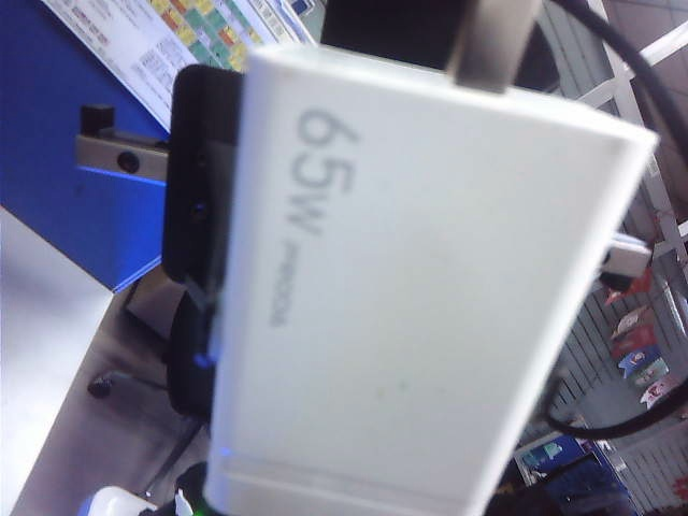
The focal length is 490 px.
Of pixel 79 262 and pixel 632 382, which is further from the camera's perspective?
pixel 632 382

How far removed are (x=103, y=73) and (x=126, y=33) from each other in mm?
57

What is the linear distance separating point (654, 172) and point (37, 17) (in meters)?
1.962

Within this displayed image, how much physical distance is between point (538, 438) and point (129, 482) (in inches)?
77.23

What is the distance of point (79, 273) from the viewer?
68.8cm

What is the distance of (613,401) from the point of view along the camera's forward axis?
7.777 feet

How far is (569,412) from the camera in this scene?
2384 mm

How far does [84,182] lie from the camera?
644 mm

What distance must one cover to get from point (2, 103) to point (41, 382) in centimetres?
33.3

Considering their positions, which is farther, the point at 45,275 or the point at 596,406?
the point at 596,406

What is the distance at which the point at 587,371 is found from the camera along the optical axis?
2276 mm

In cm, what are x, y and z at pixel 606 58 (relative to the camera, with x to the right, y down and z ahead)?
(86.3, -68.3, 166.8)

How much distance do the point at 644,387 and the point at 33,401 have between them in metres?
2.535

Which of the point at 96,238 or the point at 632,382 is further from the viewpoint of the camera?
the point at 632,382

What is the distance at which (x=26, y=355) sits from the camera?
548mm

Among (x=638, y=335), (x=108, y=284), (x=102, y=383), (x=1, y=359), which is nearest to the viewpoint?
(x=1, y=359)

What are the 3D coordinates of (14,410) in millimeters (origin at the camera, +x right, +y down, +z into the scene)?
(-349, 156, 504)

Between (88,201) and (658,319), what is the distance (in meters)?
2.315

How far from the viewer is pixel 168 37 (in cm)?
55.8

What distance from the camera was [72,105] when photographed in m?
0.592

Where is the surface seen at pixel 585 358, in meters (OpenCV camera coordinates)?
(1.060, 0.454, 2.240)

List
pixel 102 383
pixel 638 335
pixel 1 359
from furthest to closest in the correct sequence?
pixel 638 335 > pixel 102 383 > pixel 1 359

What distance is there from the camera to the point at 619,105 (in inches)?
68.15
